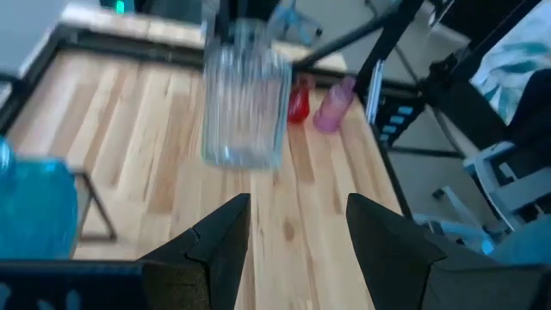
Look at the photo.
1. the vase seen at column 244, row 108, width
~5.7 centimetres
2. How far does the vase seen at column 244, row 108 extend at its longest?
~10.4 centimetres
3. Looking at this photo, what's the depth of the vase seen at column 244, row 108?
~18.1 centimetres
